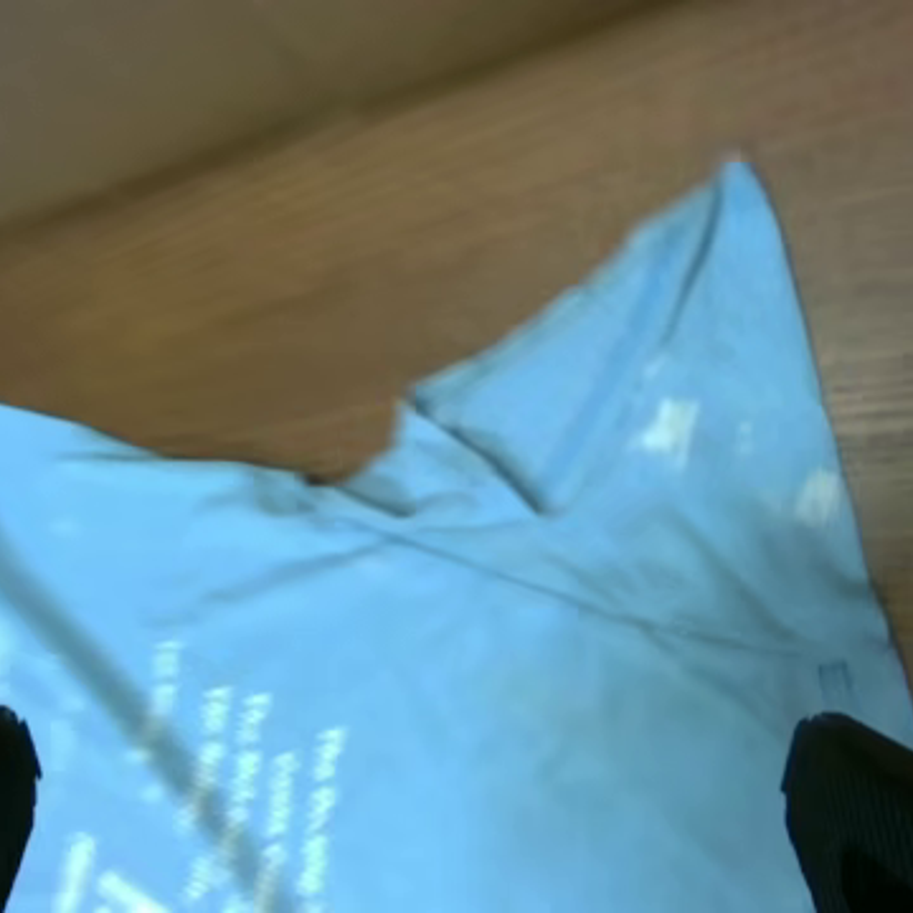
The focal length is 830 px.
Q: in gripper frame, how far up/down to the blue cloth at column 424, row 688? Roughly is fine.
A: down by 15 cm
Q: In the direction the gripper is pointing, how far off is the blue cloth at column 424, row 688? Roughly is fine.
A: approx. 19 cm
